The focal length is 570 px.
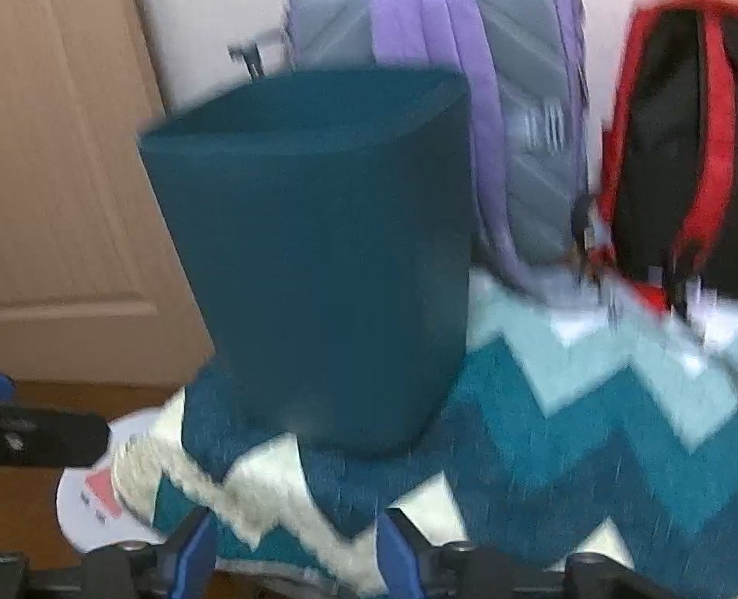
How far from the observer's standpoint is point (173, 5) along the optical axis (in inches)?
32.31

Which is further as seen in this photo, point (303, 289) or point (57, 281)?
point (57, 281)

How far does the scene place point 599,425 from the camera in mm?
511

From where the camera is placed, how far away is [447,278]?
0.47 meters

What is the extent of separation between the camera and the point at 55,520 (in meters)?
0.94

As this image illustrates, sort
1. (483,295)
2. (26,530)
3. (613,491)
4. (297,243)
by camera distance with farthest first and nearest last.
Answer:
(26,530), (483,295), (613,491), (297,243)

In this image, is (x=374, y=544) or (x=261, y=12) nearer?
(x=374, y=544)

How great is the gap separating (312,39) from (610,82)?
0.37 metres

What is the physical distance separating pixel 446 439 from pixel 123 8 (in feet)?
2.47

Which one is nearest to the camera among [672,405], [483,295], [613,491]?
[613,491]

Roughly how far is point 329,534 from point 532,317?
13.12 inches

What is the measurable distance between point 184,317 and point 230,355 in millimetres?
626

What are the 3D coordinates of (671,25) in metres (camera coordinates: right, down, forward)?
(0.341, -0.314, 0.531)

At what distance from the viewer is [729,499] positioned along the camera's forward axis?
0.42 m

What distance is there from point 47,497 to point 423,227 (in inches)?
39.58

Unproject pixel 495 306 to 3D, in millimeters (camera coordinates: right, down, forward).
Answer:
(149, 6, 675)

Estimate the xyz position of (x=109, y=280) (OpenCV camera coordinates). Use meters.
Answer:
(-0.505, -0.048, 1.062)

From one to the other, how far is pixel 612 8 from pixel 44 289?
45.22 inches

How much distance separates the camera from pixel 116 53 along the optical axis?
2.574 feet

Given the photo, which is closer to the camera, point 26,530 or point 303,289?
point 303,289

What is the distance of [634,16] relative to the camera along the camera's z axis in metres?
0.57

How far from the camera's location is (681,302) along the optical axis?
612mm

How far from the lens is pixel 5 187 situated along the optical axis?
0.95m
